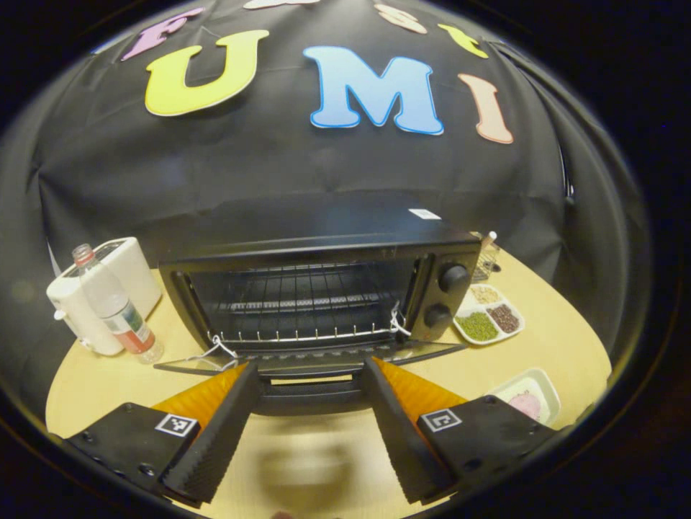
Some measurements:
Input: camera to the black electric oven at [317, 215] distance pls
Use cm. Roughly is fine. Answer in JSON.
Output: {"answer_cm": 28}
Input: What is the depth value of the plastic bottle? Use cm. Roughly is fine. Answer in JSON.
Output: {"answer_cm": 19}
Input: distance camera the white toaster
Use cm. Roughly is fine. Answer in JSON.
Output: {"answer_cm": 27}
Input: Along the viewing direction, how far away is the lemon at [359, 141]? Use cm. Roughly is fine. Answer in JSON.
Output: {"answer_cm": null}
